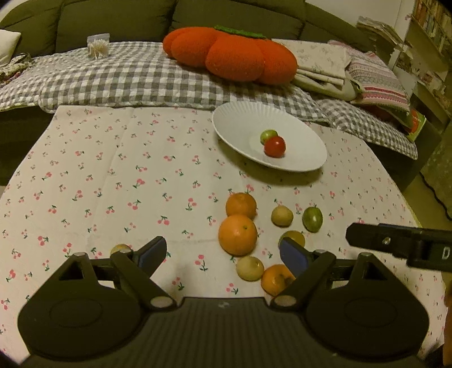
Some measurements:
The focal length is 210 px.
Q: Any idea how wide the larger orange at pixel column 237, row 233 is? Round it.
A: The larger orange at pixel column 237, row 233: about 4 cm.
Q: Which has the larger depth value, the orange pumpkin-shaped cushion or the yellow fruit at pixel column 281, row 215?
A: I'd go with the orange pumpkin-shaped cushion.
